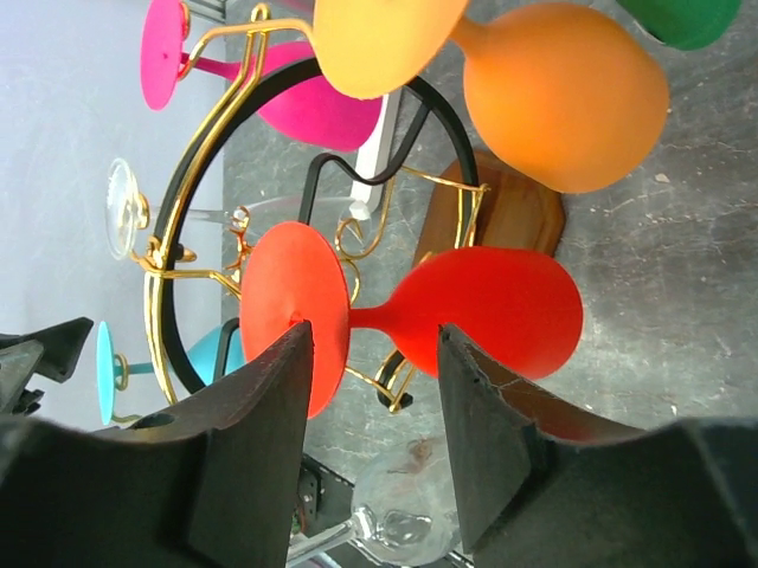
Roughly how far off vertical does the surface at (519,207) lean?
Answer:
85 degrees
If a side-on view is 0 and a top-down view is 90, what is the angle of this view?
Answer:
43 degrees
